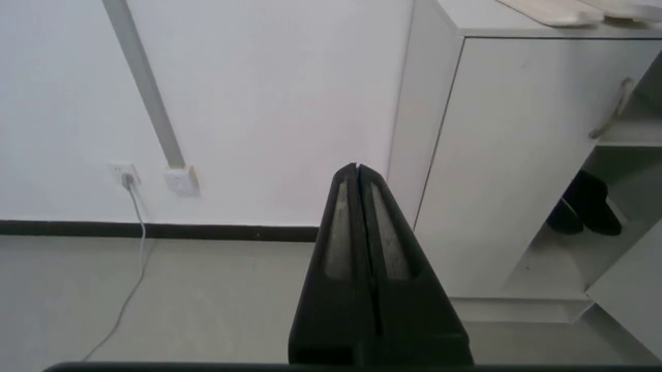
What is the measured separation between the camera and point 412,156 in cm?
51.1

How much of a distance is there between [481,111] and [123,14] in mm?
551

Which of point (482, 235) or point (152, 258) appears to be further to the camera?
point (152, 258)

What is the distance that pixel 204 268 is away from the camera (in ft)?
2.67

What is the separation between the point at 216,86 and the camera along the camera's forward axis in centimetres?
60.4

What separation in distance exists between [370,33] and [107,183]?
0.65m

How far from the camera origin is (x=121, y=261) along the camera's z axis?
81.9cm

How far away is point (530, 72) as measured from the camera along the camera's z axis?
35.0cm

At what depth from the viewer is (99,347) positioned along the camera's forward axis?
692 millimetres

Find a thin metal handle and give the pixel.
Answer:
(618, 110)

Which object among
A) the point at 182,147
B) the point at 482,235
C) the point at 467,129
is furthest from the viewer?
the point at 182,147

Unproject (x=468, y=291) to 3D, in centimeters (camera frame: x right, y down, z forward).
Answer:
(28.1, 20.3, 66.4)

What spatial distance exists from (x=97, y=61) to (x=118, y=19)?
0.305 feet

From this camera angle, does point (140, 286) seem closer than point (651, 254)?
No

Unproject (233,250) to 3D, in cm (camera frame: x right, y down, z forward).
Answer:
(-23.6, 15.2, 84.7)

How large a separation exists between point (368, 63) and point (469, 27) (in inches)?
10.78

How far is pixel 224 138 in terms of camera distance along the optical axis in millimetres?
673

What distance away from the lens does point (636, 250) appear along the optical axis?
558mm
